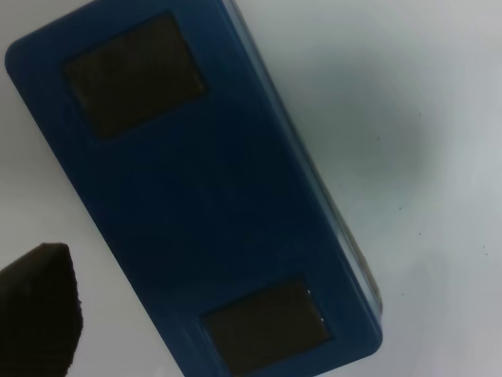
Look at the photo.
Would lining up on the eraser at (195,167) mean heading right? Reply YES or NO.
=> NO
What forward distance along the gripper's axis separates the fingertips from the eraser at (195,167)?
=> 33mm
